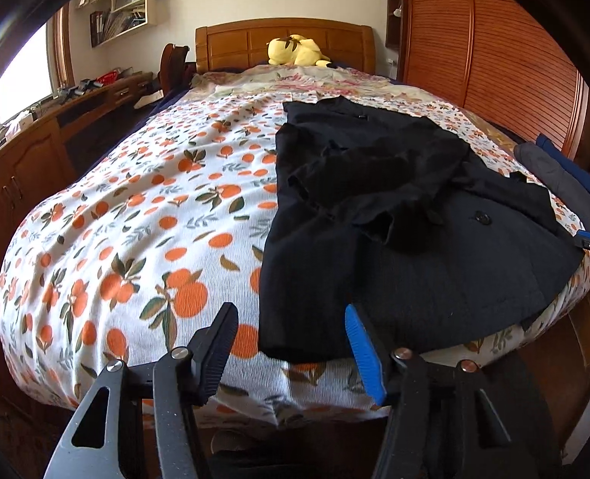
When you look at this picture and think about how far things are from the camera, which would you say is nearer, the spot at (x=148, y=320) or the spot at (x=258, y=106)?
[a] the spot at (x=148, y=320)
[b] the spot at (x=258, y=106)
a
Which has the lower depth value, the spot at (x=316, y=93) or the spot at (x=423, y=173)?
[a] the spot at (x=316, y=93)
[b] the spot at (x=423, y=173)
b
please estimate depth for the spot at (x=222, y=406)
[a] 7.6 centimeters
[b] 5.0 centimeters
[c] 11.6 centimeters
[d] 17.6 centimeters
c
